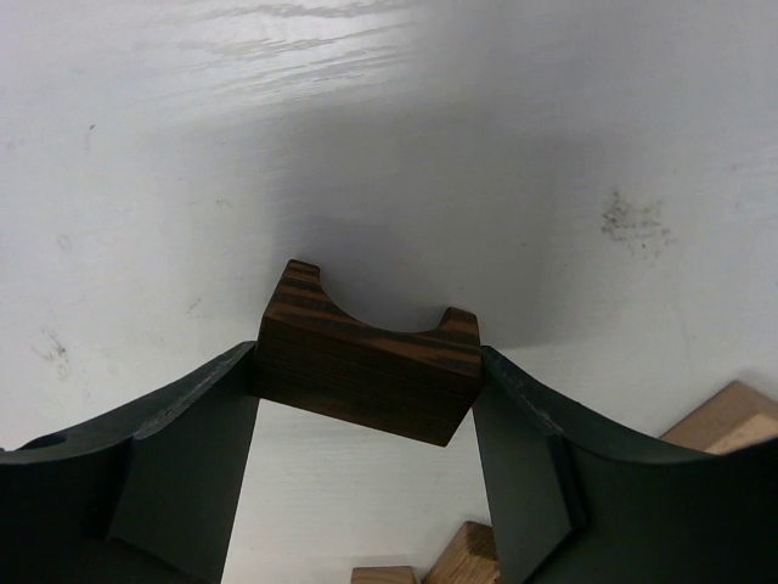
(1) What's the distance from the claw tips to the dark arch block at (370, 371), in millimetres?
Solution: 24 mm
